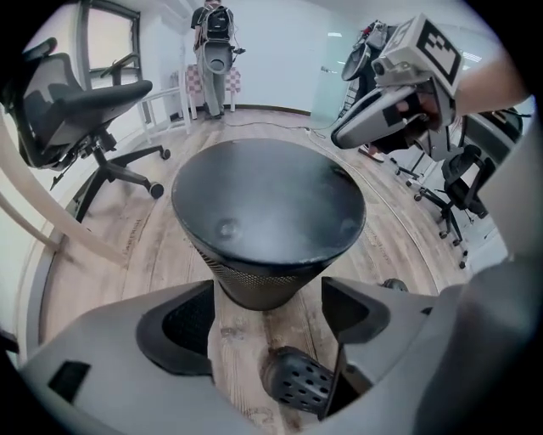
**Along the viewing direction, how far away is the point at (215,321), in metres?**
~0.232 metres

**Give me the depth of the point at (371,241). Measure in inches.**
~16.3 inches

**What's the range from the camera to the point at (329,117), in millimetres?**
~2278 millimetres

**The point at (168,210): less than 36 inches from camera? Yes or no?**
Yes

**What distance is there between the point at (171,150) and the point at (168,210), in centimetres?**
~62.6 centimetres

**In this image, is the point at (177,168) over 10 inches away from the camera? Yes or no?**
Yes

